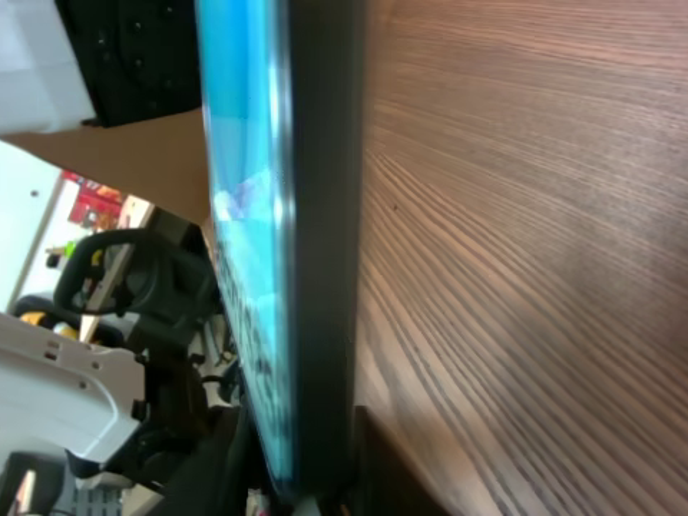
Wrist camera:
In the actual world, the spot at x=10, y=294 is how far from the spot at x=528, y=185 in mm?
Roughly 2339 millimeters.
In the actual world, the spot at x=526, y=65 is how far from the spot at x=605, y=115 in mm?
Roughly 88 millimeters.
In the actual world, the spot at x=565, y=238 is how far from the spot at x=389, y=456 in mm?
Roughly 254 millimeters.
